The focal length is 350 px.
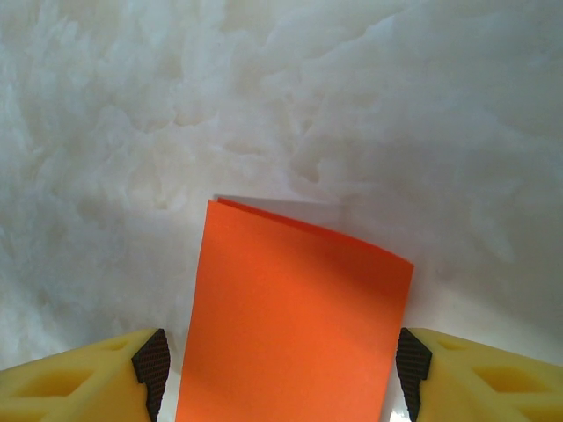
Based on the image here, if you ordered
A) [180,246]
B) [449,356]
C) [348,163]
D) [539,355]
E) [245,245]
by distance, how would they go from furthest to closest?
[180,246] → [245,245] → [348,163] → [539,355] → [449,356]

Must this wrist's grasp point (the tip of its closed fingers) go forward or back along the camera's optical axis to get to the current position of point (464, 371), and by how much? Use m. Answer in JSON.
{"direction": "back", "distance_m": 0.026}

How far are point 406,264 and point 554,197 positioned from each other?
1.83 inches

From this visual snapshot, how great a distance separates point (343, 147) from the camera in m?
0.131

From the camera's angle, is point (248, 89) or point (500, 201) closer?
point (500, 201)

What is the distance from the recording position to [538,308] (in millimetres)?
101

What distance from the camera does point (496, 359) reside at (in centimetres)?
7.2

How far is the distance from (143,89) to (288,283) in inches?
5.31

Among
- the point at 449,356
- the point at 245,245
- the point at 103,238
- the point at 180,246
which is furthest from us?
the point at 103,238

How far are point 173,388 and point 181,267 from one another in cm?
6.4

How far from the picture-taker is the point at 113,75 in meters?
0.204

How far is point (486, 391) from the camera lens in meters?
0.061

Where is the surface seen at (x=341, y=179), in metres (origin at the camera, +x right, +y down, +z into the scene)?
(0.023, -0.013, 0.132)

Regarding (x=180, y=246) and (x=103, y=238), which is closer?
(x=180, y=246)

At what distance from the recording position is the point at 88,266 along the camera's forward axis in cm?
21.9

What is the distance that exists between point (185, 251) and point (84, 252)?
0.091 metres

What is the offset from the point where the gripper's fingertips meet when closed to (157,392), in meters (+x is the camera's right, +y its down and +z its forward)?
(-0.033, 0.011, -0.005)

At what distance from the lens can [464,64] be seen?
110 millimetres

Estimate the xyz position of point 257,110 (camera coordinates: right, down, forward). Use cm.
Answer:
(-1.1, -4.6, 15.1)

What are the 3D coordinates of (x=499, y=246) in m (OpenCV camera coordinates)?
(0.067, 0.010, 0.106)

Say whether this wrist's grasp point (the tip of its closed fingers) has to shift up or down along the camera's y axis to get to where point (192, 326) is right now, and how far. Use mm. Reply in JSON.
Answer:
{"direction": "down", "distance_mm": 20}

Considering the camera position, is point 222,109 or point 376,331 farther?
point 222,109

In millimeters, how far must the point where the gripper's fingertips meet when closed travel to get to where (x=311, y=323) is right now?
43

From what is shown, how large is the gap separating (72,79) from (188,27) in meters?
0.107

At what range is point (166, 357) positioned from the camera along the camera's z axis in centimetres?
9.6

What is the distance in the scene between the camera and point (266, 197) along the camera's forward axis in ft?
0.489
